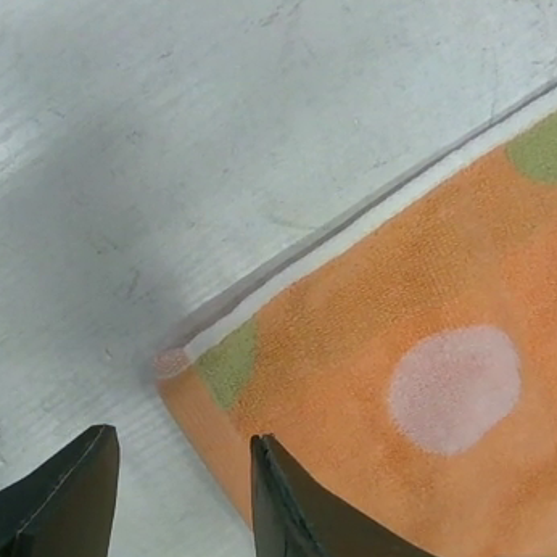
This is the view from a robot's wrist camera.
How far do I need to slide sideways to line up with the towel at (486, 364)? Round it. right: 10 cm
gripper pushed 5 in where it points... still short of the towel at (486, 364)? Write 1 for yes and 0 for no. 0
